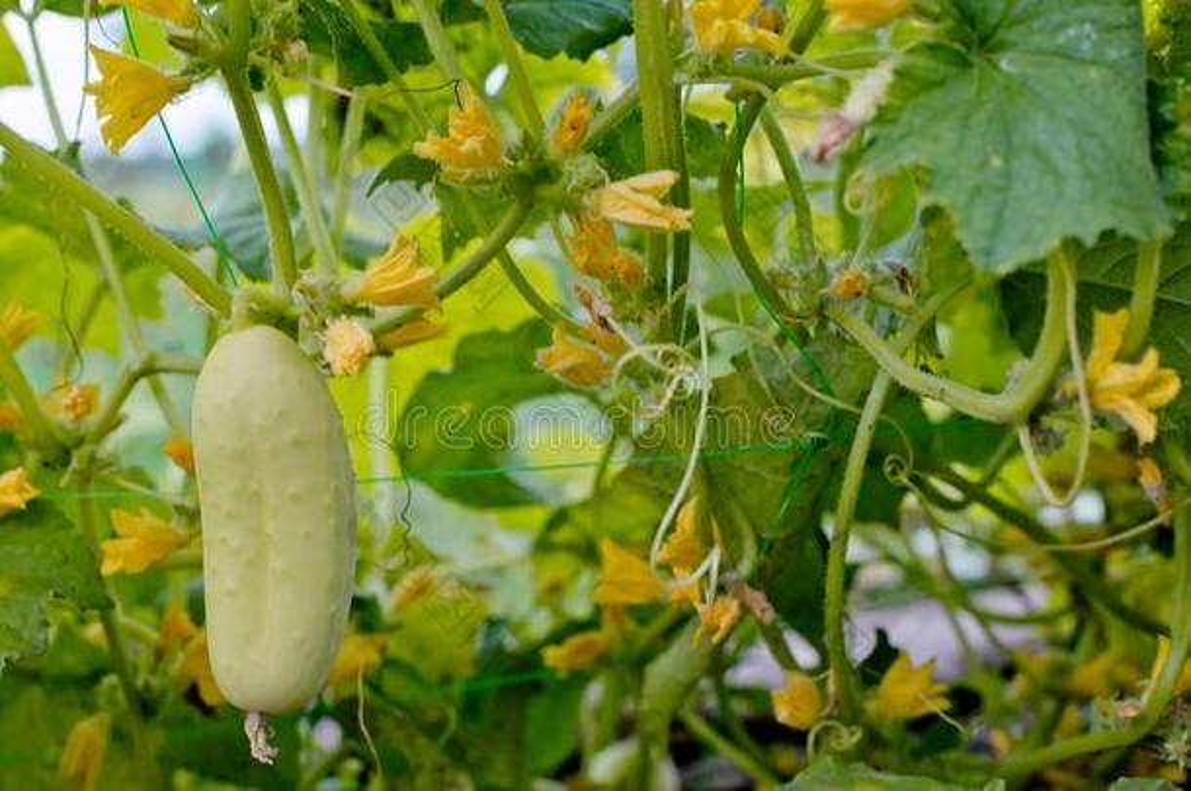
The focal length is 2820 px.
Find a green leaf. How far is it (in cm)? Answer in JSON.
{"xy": [475, 416], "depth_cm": 102.0}
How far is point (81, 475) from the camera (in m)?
0.893
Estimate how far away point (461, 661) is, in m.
1.102
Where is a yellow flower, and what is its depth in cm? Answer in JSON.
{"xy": [1127, 377], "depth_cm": 67.0}
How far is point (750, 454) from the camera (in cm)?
85.2
